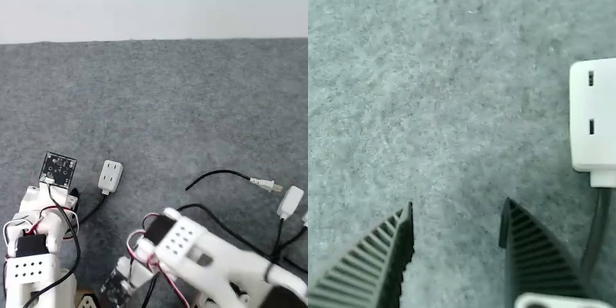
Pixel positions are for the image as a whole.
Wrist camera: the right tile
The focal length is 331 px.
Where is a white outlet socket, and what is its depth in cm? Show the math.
Location: (606, 114)
Edges: (606, 58), (608, 186)
Size in pixels = √((608 − 606)² + (186 − 58)²) = 128 px
Physical size ≈ 5.6 cm
Depth = focal length × physical size / size in pixels = 331 × 5.6 / 128 = 14.5 cm
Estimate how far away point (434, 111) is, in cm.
19.0
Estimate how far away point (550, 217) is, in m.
0.16
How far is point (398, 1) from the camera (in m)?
0.22
